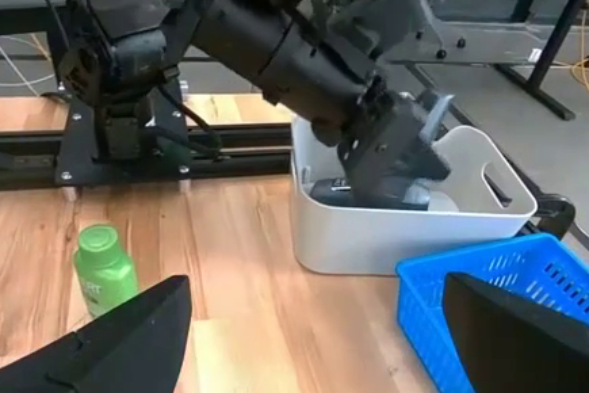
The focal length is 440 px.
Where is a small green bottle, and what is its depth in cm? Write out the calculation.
Position in the image: (102, 260)
Opposite edges: (77, 277), (130, 259)
Size in pixels = sqrt((130 - 77)^2 + (277 - 259)^2) = 56 px
Actual size ≈ 3.1 cm
Distance = focal length * actual size / size in pixels = 440 * 3.1 / 56 = 24.4 cm
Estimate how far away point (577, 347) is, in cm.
6.7
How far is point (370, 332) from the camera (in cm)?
33.9
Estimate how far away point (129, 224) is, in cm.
39.9
